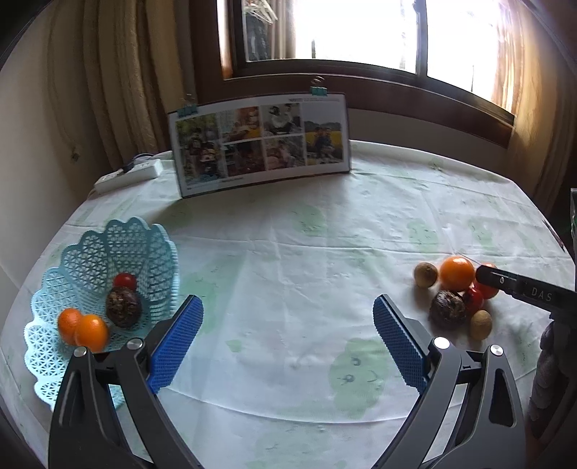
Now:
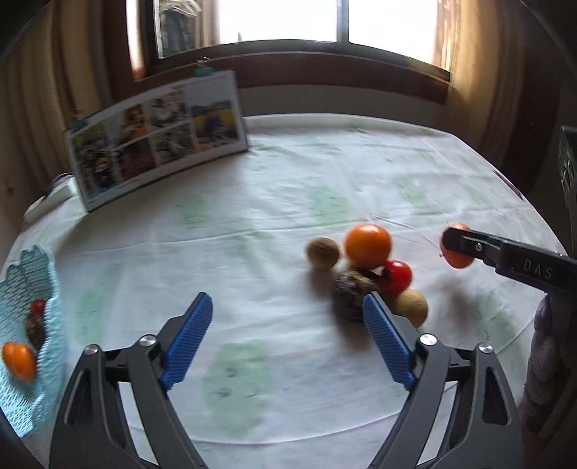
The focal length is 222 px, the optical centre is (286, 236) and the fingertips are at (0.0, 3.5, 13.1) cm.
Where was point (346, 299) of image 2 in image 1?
[444, 312]
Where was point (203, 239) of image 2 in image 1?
[325, 247]
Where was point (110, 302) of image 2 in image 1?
[227, 290]
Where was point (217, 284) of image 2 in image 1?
[342, 289]
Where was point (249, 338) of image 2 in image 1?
[371, 335]
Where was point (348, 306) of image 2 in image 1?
[445, 317]
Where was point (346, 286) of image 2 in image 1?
[444, 301]
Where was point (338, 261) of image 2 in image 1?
[435, 283]
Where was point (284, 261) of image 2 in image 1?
[394, 277]
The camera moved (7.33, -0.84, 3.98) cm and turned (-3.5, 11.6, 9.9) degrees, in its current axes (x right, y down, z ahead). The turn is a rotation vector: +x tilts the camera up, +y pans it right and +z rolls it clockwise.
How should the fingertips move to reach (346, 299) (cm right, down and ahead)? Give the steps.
Match in image 1: (444, 312)
Lens distortion: too large to triangulate
Estimated depth ≈ 13.8 cm
Right of the camera ≈ 3.9 cm
Down from the camera ≈ 4.1 cm
Offset = (right, down, depth) − fingertips = (3.9, 4.1, 13.8) − (0.0, 3.5, 13.1) = (3.9, 0.6, 0.7) cm
Between the fingers? maybe
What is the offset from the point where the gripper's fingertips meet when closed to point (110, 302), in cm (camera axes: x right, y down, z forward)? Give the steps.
Match in image 1: (227, 290)
Lens distortion: too large to triangulate
Estimated depth ≈ 15.0 cm
Right of the camera ≈ -16.3 cm
Down from the camera ≈ 6.1 cm
Offset = (right, down, depth) − fingertips = (-16.3, 6.1, 15.0) − (0.0, 3.5, 13.1) = (-16.3, 2.6, 1.9) cm
Between the fingers? no
